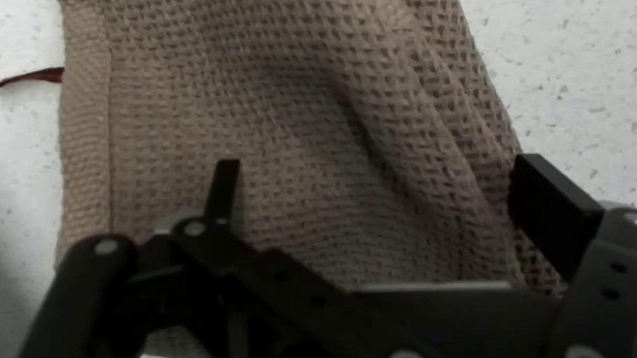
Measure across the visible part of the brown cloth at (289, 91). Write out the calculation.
Actual size ≈ 15.0 cm
Edge pixels: (63, 85), (497, 97)
Apparent size = sqrt((497 - 63)^2 + (97 - 85)^2) = 434 px
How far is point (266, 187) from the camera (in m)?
0.171
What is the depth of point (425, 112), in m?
0.145
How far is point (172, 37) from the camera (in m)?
0.181
